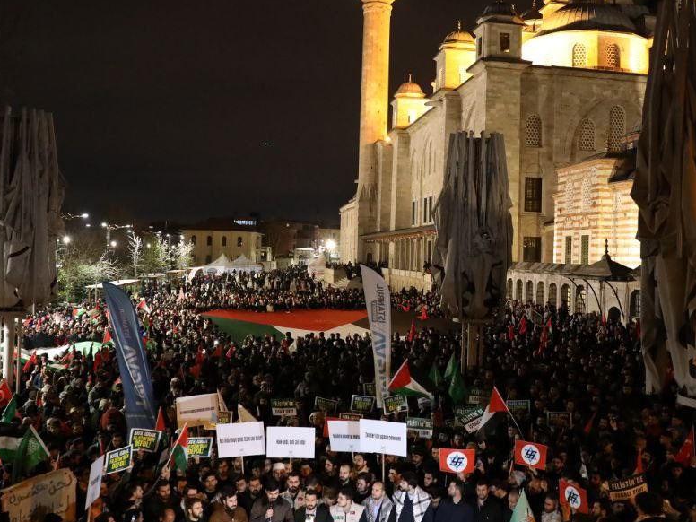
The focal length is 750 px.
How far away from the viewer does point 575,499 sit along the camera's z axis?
655cm

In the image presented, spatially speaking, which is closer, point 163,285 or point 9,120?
point 9,120

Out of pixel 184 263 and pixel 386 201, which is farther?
pixel 184 263

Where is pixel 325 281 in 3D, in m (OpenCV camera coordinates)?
(-1.54, 1.38, 52.20)

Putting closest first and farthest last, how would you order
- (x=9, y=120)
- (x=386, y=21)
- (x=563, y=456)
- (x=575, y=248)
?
(x=563, y=456), (x=9, y=120), (x=575, y=248), (x=386, y=21)

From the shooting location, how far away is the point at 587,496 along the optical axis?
22.7 ft

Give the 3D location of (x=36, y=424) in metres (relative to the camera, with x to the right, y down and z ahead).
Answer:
(-3.84, 2.02, 9.71)

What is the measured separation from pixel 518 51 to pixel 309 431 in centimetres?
3585

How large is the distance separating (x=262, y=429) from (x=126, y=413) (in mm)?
2607

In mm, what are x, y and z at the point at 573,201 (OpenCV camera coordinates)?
(10054, -2652, 32580)

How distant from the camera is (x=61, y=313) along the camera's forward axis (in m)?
28.2

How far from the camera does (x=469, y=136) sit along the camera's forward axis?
12.7 metres

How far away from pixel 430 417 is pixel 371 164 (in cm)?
4920

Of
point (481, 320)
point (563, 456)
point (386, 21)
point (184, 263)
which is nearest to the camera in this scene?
point (563, 456)

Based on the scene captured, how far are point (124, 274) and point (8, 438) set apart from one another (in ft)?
178

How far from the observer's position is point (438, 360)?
14.7 metres

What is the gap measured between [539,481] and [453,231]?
604cm

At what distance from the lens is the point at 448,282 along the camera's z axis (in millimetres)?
12384

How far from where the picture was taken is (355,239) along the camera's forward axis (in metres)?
61.8

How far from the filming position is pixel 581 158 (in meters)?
41.1

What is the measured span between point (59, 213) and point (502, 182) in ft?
23.0

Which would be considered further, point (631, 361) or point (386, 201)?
point (386, 201)

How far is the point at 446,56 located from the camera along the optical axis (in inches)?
1854
